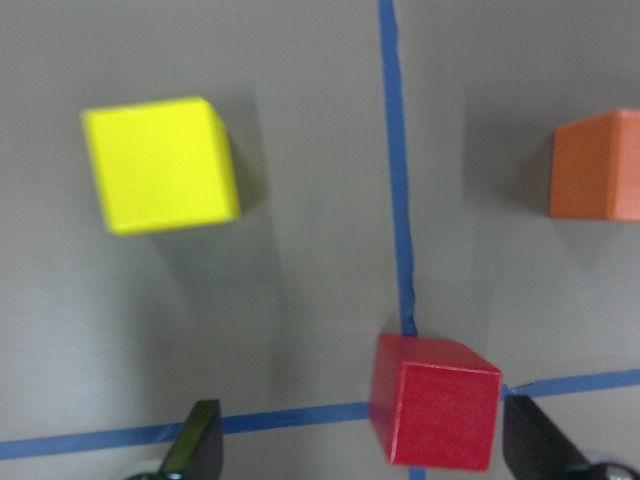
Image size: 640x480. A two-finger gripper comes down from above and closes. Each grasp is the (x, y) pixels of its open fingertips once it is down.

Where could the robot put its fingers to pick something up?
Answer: [[96, 183], [253, 162]]

